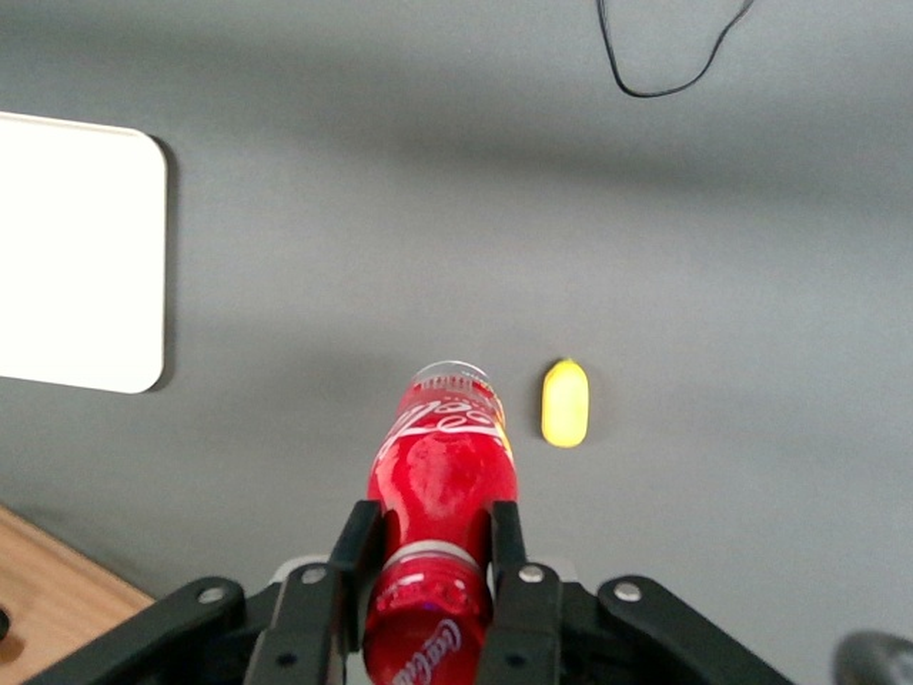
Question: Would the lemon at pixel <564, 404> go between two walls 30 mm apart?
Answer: nope

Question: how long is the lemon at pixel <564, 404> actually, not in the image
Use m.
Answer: 0.087 m

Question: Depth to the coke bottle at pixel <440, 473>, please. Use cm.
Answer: 15.1 cm

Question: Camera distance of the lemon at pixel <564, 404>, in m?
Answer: 0.527 m

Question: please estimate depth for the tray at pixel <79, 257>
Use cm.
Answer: 56.1 cm

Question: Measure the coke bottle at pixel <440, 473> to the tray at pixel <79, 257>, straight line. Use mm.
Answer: 579 mm

